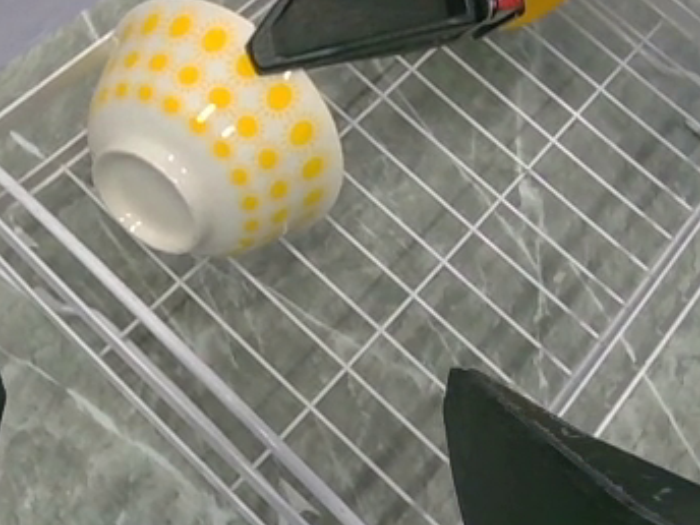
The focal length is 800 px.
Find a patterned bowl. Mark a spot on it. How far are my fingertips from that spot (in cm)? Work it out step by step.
Where the fingertips would meet: at (219, 383), depth ≈ 14.9 cm
Patterned bowl: at (216, 155), depth ≈ 29.2 cm
Ahead = object depth − fingertip depth = 29.2 − 14.9 = 14.3 cm
Right of the fingertips ≈ -0.7 cm
Down from the fingertips ≈ -6.6 cm
Straight-line distance = √(ahead² + right² + down²) = √(14.3² + (-0.7)² + (-6.6)²) = 15.8 cm
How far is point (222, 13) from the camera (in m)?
0.298
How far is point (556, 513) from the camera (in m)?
0.097
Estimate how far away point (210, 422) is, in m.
0.385
